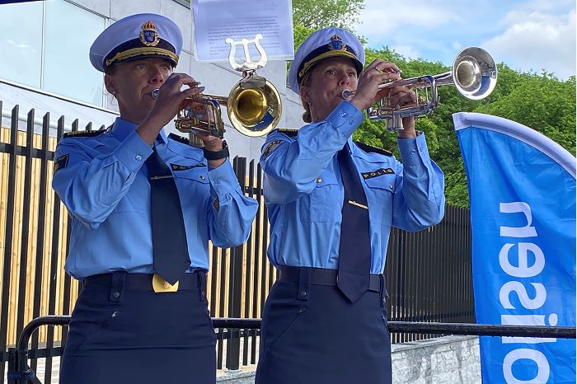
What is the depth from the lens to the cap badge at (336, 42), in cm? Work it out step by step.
Edge pixels: (328, 45), (345, 45)
Actual size across the line of sight ≈ 6.1 cm
Size in pixels = 345 - 328 = 17 px
Focal length ≈ 840 px
Depth = focal length × actual size / size in pixels = 840 × 6.1 / 17 = 301.4 cm
